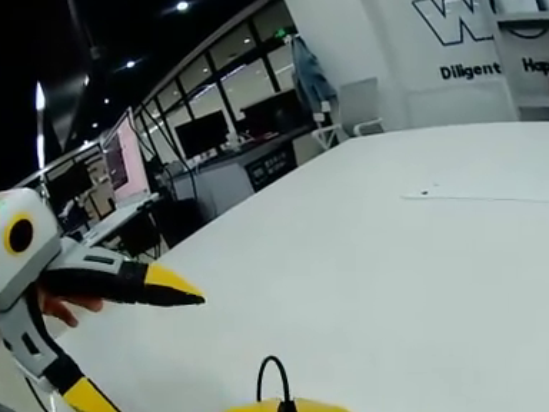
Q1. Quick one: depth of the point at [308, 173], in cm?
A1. 84.2 cm

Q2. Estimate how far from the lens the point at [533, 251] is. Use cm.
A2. 22.4 cm

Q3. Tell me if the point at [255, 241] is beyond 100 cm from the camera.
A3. no

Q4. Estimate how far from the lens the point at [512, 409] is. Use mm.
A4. 108 mm

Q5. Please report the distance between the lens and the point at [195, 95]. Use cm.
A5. 475.1 cm

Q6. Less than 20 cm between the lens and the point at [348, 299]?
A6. no

